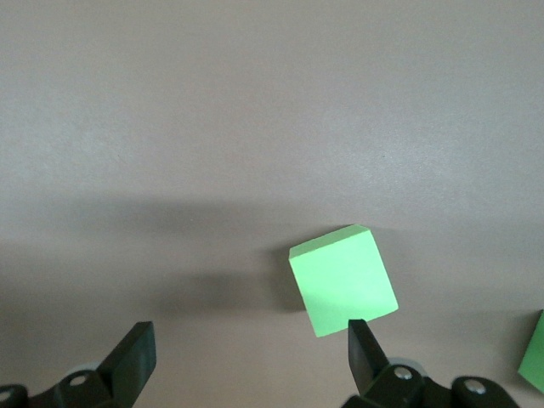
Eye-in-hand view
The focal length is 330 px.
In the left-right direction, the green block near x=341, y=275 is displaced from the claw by 5.6 cm to the right.
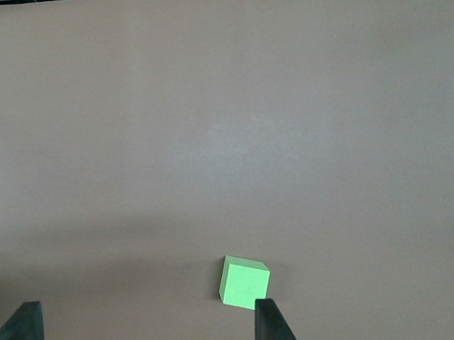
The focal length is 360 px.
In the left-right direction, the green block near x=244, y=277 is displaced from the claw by 11.8 cm to the right.
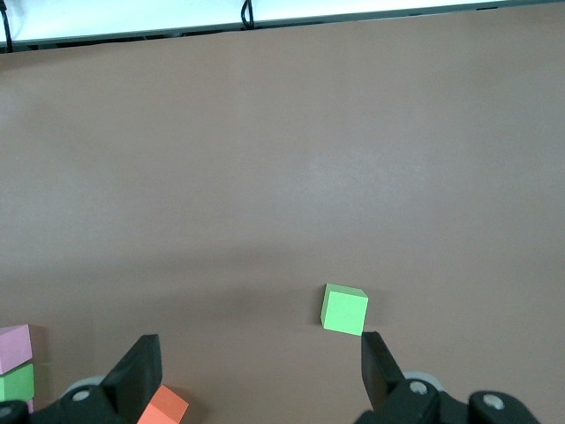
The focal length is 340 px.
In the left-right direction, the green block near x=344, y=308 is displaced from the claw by 10.7 cm to the right.
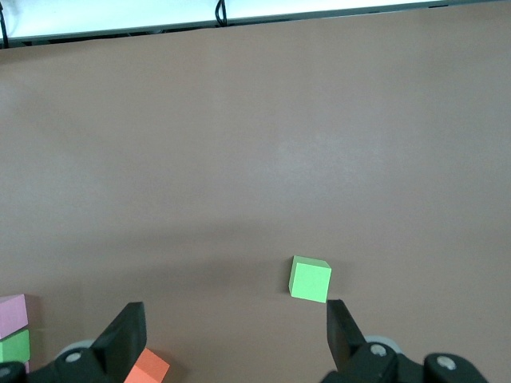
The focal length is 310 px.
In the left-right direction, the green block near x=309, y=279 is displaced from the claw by 10.3 cm to the right.
